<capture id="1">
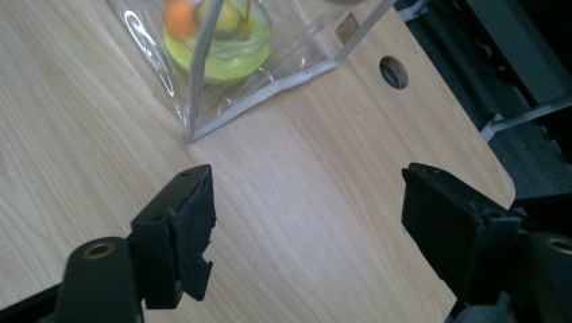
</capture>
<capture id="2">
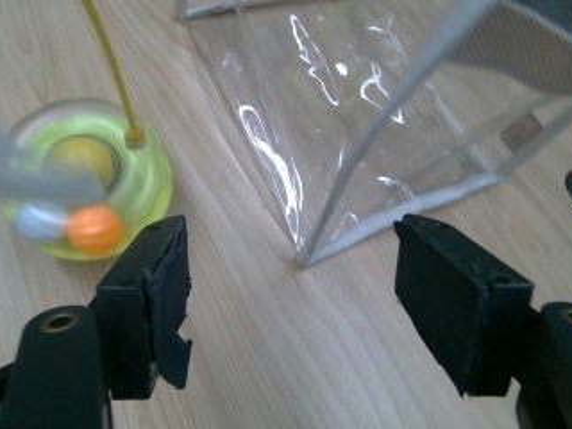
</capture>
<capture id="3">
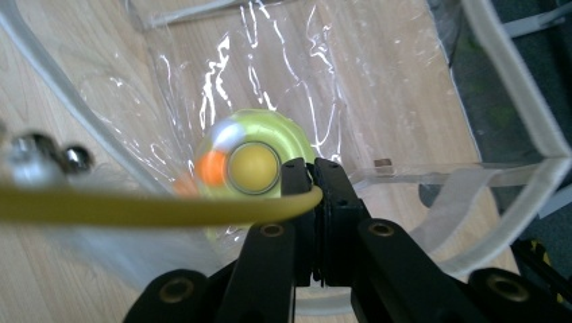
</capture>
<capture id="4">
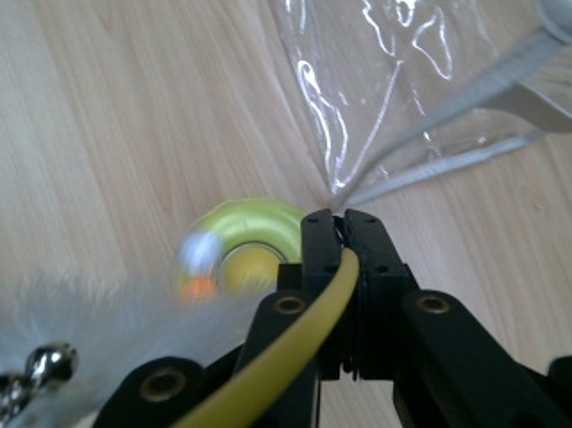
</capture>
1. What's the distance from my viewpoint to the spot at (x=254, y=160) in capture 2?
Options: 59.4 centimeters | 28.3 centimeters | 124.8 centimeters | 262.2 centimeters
28.3 centimeters
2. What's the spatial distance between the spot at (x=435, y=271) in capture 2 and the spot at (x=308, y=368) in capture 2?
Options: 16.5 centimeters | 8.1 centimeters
16.5 centimeters
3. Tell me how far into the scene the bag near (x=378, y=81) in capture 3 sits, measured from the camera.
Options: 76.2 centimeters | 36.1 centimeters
36.1 centimeters
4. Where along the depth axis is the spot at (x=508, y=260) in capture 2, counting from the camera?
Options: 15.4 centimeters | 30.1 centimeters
30.1 centimeters
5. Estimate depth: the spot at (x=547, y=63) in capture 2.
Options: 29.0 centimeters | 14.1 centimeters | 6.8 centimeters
14.1 centimeters
